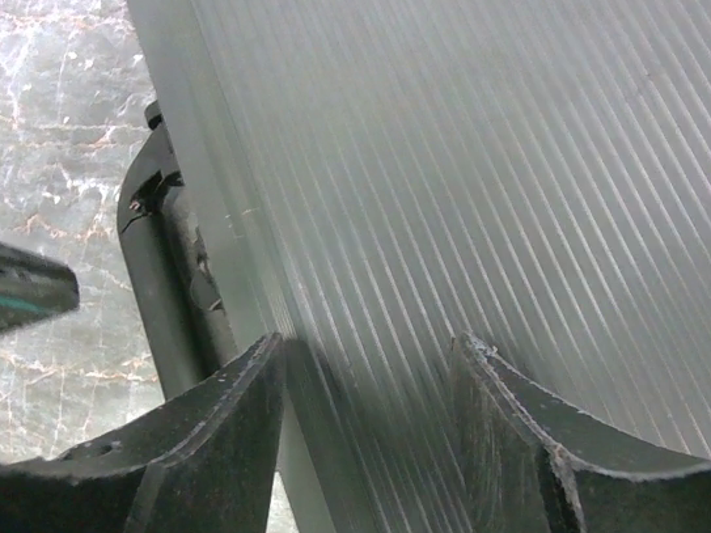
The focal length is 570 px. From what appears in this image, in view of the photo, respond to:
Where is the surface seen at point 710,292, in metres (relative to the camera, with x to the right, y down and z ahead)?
(0.097, 0.007, 0.150)

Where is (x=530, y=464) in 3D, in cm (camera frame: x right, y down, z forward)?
(2.3, 2.6, 7.2)

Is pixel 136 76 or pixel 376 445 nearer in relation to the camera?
pixel 376 445

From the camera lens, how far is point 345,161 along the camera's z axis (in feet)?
0.551

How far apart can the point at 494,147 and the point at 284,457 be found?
10.6cm

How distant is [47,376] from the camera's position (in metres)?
0.263

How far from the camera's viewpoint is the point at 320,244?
0.162 meters

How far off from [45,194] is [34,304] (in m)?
0.135

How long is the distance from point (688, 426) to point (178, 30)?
18.8cm

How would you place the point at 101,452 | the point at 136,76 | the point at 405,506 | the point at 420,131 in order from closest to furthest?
the point at 101,452 → the point at 405,506 → the point at 420,131 → the point at 136,76

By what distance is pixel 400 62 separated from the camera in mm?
174

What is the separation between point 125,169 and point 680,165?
0.243 m

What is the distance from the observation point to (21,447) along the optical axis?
0.257 meters

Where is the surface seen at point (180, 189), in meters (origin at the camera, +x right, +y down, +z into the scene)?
(-0.081, -0.036, 0.265)

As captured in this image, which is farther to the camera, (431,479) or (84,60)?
(84,60)

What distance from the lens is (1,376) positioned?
0.265 m

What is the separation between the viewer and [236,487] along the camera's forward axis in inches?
3.62

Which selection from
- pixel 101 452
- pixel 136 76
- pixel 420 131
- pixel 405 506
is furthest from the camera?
pixel 136 76

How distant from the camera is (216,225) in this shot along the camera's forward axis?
16.9 cm

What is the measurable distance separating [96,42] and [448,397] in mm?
270

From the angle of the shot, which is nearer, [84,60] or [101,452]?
[101,452]

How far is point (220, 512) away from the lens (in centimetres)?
8.4

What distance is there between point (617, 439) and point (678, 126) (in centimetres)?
12.1
